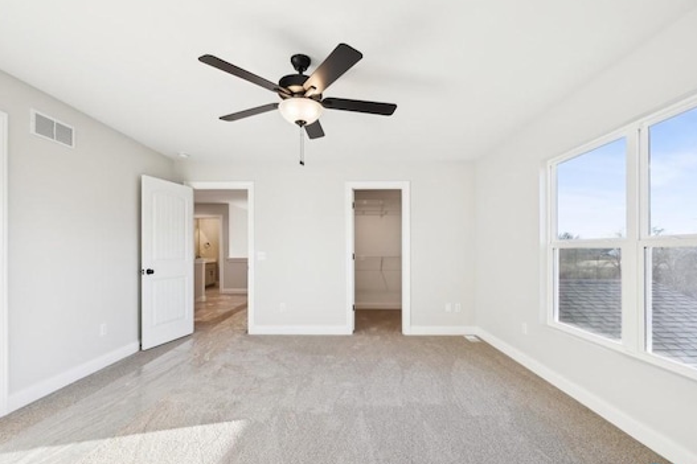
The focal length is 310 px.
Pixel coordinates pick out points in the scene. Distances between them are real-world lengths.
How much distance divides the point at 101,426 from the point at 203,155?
315 cm

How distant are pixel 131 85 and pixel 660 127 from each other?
360cm

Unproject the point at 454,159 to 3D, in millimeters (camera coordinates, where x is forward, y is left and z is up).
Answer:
(4317, -1447, 980)

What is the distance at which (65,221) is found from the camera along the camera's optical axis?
2707 mm

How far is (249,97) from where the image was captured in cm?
256

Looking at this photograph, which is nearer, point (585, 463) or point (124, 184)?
point (585, 463)

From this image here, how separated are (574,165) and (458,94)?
117cm

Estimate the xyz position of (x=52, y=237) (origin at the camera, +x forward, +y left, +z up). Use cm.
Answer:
(257, 247, -5)

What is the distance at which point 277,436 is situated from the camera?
6.25 ft

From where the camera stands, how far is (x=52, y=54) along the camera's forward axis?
6.73 ft

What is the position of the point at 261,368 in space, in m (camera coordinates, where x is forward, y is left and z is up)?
(3.05, 0.88, -1.38)

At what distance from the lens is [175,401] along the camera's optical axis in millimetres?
2360

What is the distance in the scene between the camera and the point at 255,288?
438 cm

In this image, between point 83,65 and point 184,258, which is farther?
point 184,258

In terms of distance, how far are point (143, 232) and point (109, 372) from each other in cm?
152

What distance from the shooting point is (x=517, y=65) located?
7.08 feet

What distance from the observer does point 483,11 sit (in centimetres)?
169

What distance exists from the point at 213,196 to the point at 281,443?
640 cm

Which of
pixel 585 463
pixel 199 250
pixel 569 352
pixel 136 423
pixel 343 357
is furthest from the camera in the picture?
pixel 199 250

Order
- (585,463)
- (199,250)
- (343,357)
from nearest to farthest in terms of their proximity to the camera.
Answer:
1. (585,463)
2. (343,357)
3. (199,250)

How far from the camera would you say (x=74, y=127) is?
2.81 m

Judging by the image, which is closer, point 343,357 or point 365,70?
point 365,70

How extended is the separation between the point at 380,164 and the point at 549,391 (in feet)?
10.6
